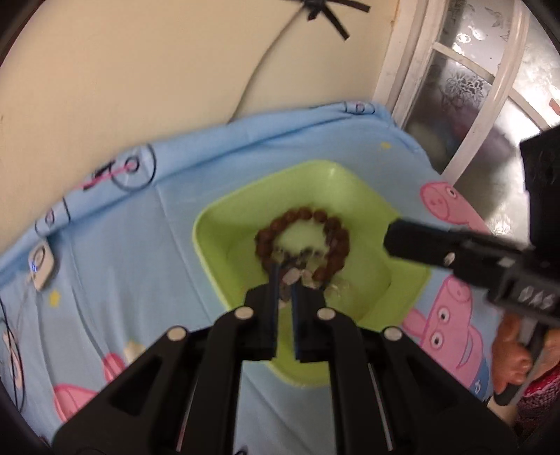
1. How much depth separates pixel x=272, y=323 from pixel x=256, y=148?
around 236 mm
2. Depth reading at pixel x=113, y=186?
around 216 mm
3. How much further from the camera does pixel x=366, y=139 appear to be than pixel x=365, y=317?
around 187 mm
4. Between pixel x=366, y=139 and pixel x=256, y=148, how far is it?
around 209 mm
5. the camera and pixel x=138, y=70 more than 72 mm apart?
yes
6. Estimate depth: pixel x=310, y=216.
around 231 mm
